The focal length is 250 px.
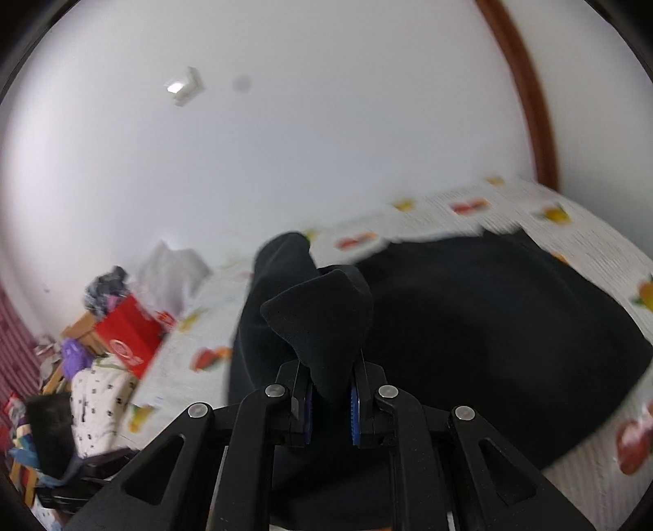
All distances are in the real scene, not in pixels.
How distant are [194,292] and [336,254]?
467 millimetres

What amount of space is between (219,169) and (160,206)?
0.818 feet

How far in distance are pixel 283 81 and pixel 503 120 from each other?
521 mm

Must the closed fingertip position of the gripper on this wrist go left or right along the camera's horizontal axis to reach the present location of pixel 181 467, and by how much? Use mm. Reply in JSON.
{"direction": "left", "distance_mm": 37}

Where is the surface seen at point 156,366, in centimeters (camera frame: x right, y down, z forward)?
(-34.0, 17.4, 38.7)

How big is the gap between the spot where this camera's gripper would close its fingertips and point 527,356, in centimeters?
15.4

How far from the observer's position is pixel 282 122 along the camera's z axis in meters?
0.483

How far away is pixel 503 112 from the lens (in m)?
0.395

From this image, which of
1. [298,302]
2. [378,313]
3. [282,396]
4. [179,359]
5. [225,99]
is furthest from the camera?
[225,99]

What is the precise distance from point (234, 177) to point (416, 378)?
1.931 feet

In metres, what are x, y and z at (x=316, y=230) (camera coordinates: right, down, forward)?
(-0.032, -0.115, 0.606)

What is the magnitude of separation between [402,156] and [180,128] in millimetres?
566

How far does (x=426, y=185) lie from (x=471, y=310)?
415 millimetres

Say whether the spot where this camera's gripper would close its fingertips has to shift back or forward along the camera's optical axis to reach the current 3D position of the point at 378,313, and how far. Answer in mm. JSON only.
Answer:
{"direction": "forward", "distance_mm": 130}

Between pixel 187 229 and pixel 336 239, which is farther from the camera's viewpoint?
pixel 187 229

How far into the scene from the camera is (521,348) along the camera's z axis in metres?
0.151

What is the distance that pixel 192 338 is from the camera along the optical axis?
0.419 metres

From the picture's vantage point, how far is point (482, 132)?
0.436 metres

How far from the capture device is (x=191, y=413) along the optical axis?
0.199ft

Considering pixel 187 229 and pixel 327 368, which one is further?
pixel 187 229

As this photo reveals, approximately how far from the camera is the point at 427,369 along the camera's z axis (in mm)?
181

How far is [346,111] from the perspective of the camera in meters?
0.460

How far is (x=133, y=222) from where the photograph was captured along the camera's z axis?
64.5 cm

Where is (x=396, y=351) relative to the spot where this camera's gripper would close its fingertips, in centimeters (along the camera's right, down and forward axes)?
(5.7, 2.8, 7.9)

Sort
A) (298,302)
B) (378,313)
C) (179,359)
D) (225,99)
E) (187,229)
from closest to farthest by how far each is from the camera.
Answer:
(298,302) < (378,313) < (179,359) < (225,99) < (187,229)

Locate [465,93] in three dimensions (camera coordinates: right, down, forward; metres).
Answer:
(0.306, -0.416, 0.394)
